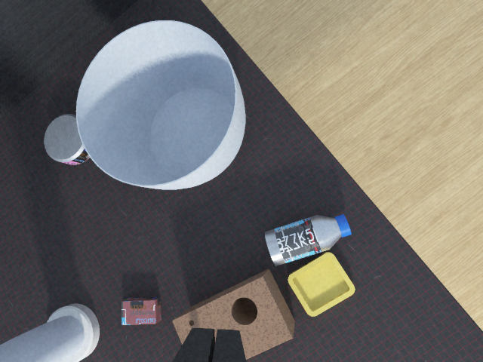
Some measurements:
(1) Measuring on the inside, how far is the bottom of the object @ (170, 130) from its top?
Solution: 0.150 m
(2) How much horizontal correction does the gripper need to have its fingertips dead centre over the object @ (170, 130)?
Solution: 0.238 m
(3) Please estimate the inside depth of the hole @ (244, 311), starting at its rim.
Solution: 0.063 m
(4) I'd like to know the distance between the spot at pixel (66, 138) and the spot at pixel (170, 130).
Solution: 0.179 m
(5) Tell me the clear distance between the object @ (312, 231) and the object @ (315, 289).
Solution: 0.007 m
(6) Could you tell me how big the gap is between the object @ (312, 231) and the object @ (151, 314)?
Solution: 0.197 m
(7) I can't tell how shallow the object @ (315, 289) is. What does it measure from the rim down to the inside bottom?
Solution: 0.008 m
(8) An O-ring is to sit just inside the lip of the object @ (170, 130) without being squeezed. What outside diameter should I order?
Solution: 0.206 m
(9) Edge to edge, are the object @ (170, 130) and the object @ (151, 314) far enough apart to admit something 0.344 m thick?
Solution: No
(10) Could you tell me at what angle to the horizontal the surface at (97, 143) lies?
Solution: 88 degrees
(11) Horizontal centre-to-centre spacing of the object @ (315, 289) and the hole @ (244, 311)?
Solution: 0.104 m
